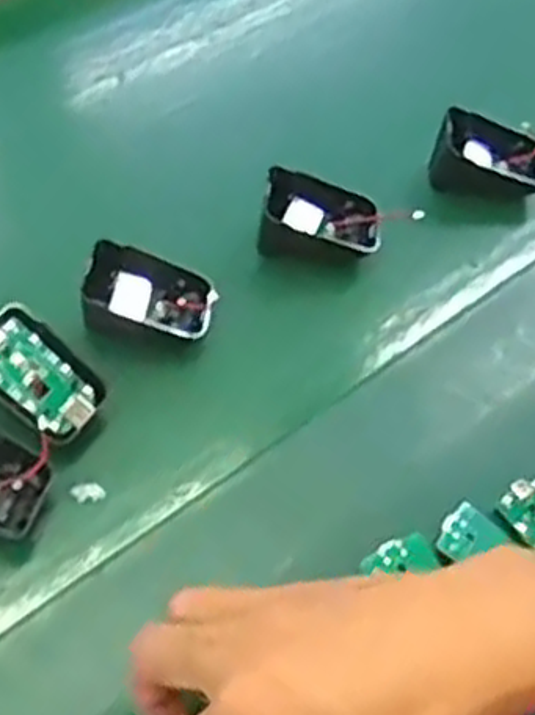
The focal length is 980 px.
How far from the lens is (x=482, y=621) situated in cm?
33.5

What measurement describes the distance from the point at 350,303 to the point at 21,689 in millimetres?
272

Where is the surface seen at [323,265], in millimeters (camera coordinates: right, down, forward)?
(31, -54, 566)

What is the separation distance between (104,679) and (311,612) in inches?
5.00

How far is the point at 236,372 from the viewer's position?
586 mm

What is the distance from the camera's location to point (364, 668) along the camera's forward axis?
334 millimetres

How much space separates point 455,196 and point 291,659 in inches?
13.72

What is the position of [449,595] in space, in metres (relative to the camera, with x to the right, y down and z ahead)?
(0.058, 0.076, 0.345)

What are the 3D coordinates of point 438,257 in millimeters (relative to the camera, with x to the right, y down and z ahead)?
(101, -61, 597)

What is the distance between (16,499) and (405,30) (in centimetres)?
135.4

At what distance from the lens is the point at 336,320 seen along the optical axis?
1.897 feet

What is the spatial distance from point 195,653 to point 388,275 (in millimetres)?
279

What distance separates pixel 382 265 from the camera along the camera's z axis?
580mm

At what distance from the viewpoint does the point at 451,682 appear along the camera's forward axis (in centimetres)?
33.0

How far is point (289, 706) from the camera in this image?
339 millimetres

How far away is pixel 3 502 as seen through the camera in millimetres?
467

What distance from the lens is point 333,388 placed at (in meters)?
0.59

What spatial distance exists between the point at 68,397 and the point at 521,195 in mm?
304
